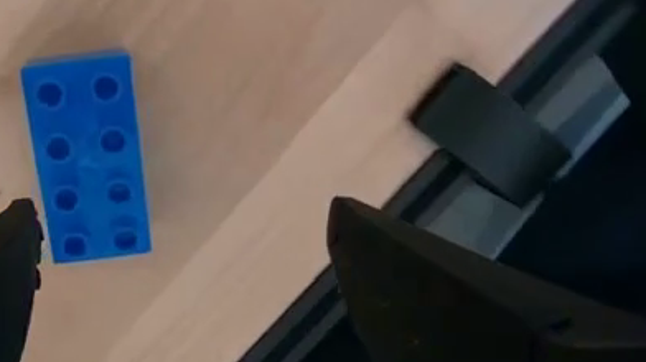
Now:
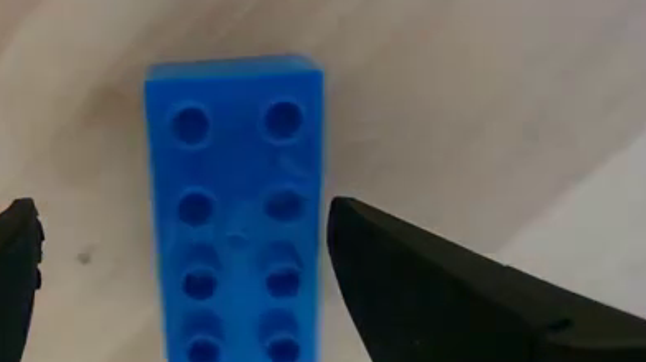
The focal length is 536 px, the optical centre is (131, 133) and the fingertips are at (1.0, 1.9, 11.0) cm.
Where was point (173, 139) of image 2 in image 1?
[40, 103]
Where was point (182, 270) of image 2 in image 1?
[54, 190]
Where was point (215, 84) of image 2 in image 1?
[63, 67]
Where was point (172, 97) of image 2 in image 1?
[37, 76]
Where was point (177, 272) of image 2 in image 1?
[51, 192]
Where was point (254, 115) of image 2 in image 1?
[88, 85]
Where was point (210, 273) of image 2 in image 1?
[71, 191]
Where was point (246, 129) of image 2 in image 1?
[84, 94]
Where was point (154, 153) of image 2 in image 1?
[29, 113]
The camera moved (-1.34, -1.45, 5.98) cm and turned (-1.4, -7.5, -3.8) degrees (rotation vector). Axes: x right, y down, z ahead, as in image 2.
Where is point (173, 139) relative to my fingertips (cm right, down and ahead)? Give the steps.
In image 1: (40, 103)
Lens distortion: small
Corrected for the turn = (40, 103) rotated by (1.4, 7.5, 3.8) degrees = (113, 87)
Disparity in x = 113 - 173 = -60 px
Pixels from centre = 113 - 131 = -18 px
Depth = (focal length * move right - pixels from centre * move ahead) / disparity = (536 * (-1.34) - (-18) * 5.98) / (-60) = (-718.24 - (-107.64)) / (-60) = -610.6 / (-60) = 10.2 cm
Right of the camera = (x - centre x) * depth / focal length = (173 - 131) * 10.2 / 536 = 0.8 cm
Down from the camera = (y - centre y) * depth / focal length = (139 - 133) * 10.2 / 536 = 0.1 cm
From the fingertips = (right, down, depth) - fingertips = (0.8, 0.1, 10.2) - (1.0, 1.9, 11.0) = (-0.2, -1.8, -0.8) cm
Is that point where the fingertips would close? no
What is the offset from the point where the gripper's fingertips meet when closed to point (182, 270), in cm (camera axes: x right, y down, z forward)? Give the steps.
In image 1: (54, 190)
Lens distortion: small
Corrected for the turn = (54, 190) rotated by (1.4, 7.5, 3.8) degrees = (122, 173)
Disparity in y = 173 - 270 = -97 px
Pixels from centre = 173 - 133 = 40 px
Depth = (focal length * move down - pixels from centre * move ahead) / disparity = (536 * (-1.45) - 40 * 5.98) / (-97) = (-777.2 - 239.2) / (-97) = -1016.4 / (-97) = 10.5 cm
Right of the camera = (x - centre x) * depth / focal length = (182 - 131) * 10.5 / 536 = 1.0 cm
Down from the camera = (y - centre y) * depth / focal length = (270 - 133) * 10.5 / 536 = 2.7 cm
From the fingertips = (right, down, depth) - fingertips = (1.0, 2.7, 10.5) - (1.0, 1.9, 11.0) = (0.0, 0.8, -0.5) cm
Is that point where the fingertips would close? yes
